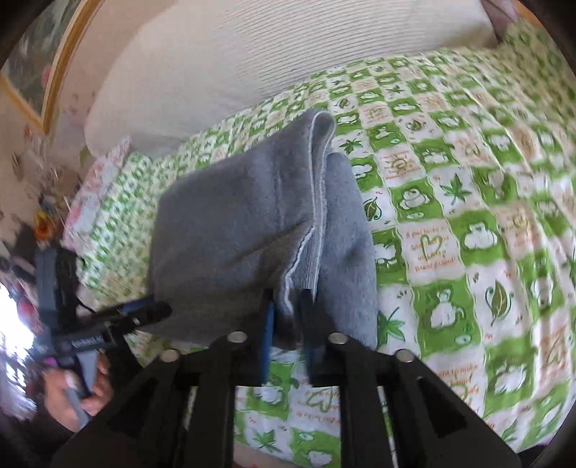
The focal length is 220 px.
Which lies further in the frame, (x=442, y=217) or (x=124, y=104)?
(x=124, y=104)

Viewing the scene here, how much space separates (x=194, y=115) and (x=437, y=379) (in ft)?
2.33

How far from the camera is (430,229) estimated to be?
135 millimetres

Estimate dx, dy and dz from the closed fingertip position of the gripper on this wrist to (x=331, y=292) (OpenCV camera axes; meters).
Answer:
(0.026, -0.003, 0.002)

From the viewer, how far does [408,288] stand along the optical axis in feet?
0.41

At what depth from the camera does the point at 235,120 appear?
45.0cm

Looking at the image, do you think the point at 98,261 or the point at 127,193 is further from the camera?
the point at 127,193

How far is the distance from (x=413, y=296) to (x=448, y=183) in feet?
0.33

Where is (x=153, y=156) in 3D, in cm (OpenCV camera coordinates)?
(-48.2, -29.4, 66.5)

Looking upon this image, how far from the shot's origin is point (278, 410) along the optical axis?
0.390 ft

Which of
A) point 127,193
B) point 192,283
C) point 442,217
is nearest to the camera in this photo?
point 442,217

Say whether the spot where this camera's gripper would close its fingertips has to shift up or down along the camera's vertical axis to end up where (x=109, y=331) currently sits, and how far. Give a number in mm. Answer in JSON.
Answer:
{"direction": "down", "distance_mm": 55}

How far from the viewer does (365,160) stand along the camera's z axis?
19.9cm

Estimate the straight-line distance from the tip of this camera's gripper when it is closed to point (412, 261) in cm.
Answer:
8.7

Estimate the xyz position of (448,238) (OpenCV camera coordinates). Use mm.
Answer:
(112, 1, 123)

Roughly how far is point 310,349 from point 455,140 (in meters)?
0.22

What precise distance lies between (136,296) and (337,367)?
41.8 cm

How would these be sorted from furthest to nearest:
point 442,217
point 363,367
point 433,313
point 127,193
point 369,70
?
point 127,193
point 369,70
point 442,217
point 433,313
point 363,367

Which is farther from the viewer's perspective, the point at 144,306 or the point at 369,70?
the point at 369,70

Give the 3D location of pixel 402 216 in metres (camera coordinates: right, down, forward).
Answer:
(0.089, -0.016, 0.153)

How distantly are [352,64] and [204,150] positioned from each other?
364 millimetres

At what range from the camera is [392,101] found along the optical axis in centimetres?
21.8

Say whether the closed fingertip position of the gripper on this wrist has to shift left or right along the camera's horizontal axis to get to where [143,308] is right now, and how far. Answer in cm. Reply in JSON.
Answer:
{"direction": "left", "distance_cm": 13.4}

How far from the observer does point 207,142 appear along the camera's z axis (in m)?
0.45

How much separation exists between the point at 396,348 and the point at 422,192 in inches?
4.76

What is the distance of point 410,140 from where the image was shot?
0.589ft

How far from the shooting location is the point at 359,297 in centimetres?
12.4
